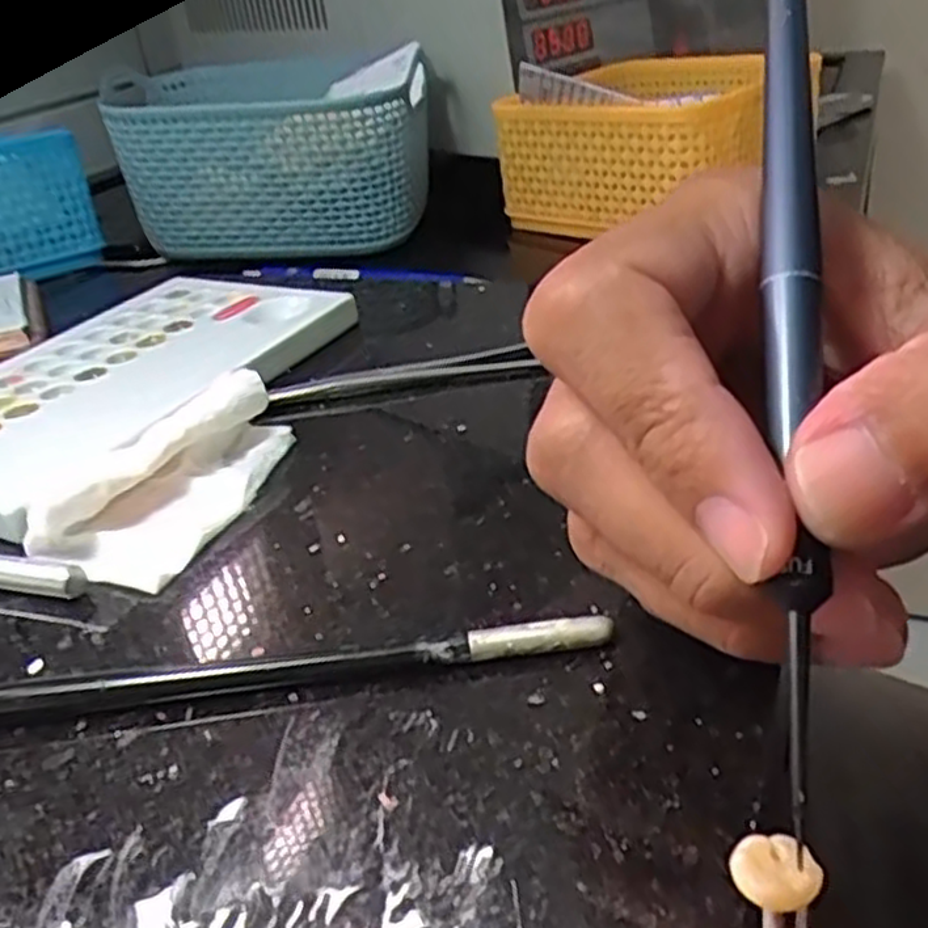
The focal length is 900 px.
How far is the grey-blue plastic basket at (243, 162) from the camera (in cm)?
49.0
